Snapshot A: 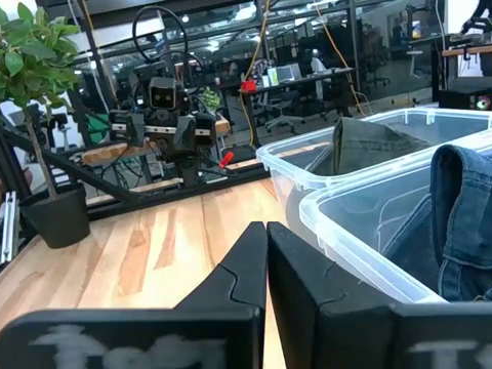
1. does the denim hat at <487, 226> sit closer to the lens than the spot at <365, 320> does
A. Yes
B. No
B. No
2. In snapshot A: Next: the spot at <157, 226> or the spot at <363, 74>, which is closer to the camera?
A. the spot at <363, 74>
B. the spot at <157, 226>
B. the spot at <157, 226>
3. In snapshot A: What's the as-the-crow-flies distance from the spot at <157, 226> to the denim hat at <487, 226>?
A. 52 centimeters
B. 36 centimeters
A. 52 centimeters
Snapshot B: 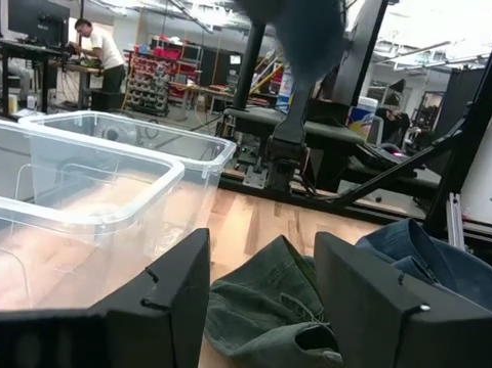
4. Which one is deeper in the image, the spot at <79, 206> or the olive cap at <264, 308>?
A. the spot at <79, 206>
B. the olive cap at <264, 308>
A. the spot at <79, 206>
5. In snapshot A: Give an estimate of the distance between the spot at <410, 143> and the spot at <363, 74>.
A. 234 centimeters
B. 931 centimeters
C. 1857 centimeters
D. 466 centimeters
D. 466 centimeters
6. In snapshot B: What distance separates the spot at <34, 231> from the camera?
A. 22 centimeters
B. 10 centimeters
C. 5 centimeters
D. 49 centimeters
A. 22 centimeters
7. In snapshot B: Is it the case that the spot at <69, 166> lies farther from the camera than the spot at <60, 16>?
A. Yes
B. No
B. No
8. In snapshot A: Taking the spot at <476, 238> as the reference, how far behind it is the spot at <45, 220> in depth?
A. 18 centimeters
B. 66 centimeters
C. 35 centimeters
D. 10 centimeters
C. 35 centimeters
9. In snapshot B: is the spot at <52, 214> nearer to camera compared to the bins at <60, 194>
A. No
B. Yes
B. Yes
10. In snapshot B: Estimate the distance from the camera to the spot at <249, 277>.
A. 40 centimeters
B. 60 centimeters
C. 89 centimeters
A. 40 centimeters
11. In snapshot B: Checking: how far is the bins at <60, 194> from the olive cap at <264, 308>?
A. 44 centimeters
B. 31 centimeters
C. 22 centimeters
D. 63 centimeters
B. 31 centimeters
